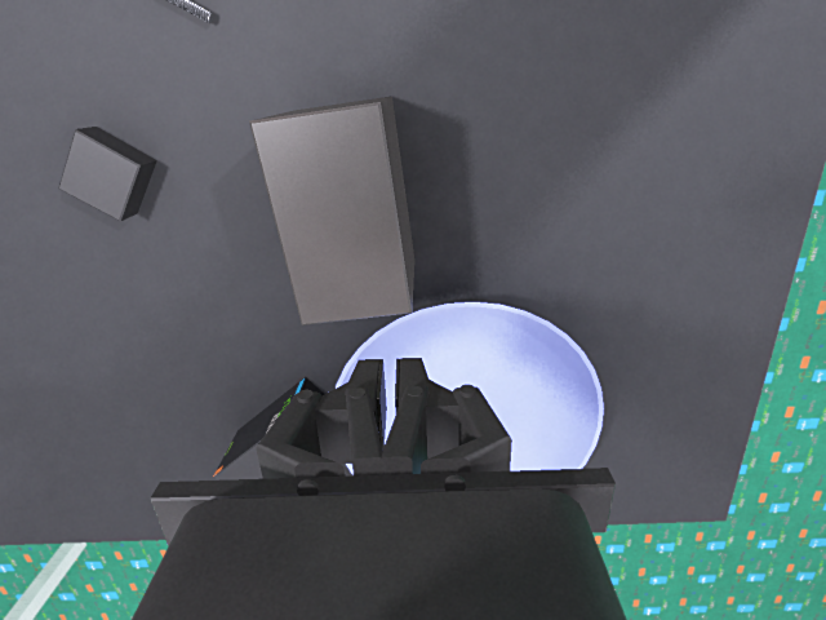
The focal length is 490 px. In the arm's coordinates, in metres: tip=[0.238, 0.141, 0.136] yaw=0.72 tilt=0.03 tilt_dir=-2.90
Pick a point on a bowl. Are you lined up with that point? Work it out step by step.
Bowl: at (507, 372)
Going straight down, the gripper lands at: (401, 288)
Offset right in the picture: about 0.070 m
Offset up in the picture: about -0.101 m
Picture right, in the arm's axes = (cos(yaw), sin(yaw)) = (cos(0.72), sin(0.72)) = (0.752, 0.659)
Picture up, in the arm's axes = (-sin(yaw), cos(yaw)) = (-0.659, 0.752)
Move = offset right * picture right + offset up * picture up = 0.070 * (0.752, 0.659) + (-0.101) * (-0.659, 0.752) = (0.119, -0.030) m
Target = tip + move = (0.238, 0.141) + (0.119, -0.030) = (0.357, 0.111) m
Distance to move = sqrt(0.119^2 + (-0.030)^2) = 0.123 m
Lined up (within 0.02 m)? 0.123 >= 0.02, so no
